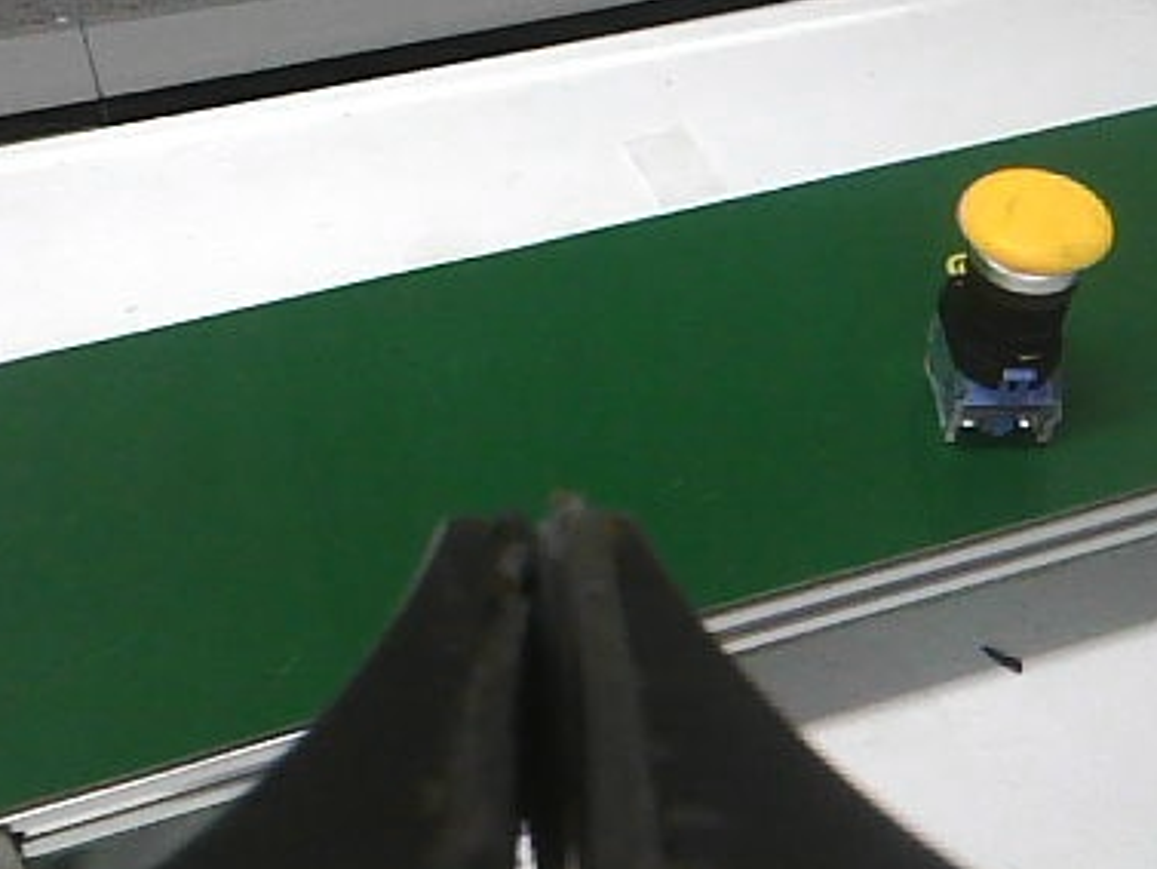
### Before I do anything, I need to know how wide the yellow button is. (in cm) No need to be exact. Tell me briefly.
Probably around 4 centimetres.

